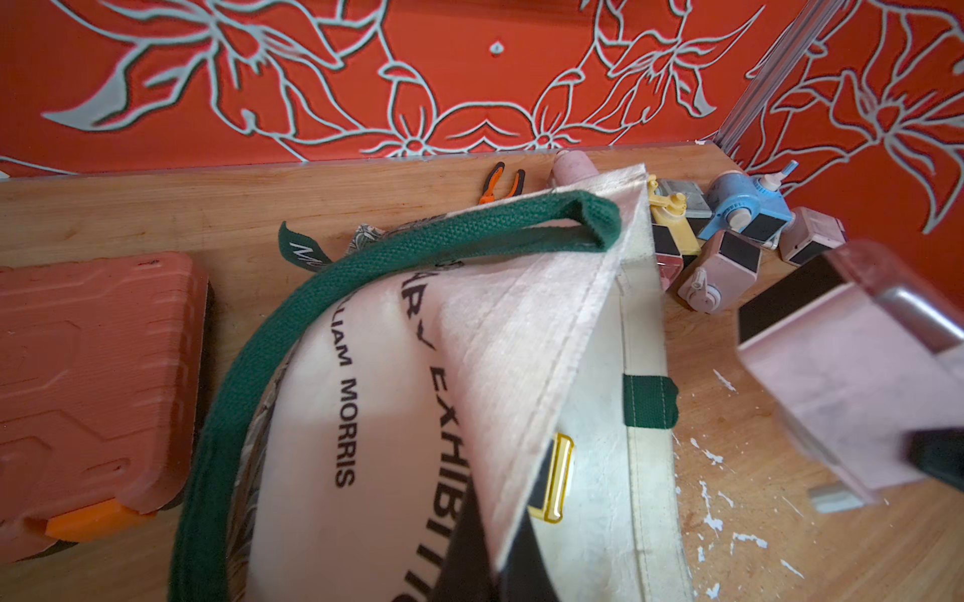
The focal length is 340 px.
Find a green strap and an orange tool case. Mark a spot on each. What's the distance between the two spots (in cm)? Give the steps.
Green strap: pixel (650, 410), depth ≈ 23.4 cm
Orange tool case: pixel (102, 322), depth ≈ 24.6 cm
Difference across the image ≈ 39.9 cm
Depth difference = 24.6 - 23.4 = 1.2 cm
Total distance = sqrt(difference across the image^2 + depth difference^2) = sqrt(39.9^2 + 1.2^2) = 39.9 cm
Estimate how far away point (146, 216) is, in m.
0.37
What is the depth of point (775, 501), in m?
0.31
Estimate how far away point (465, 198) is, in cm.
47.8
